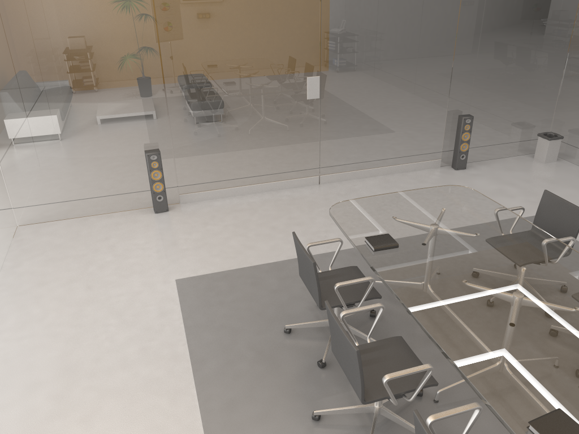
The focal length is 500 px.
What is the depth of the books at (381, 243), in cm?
344.3
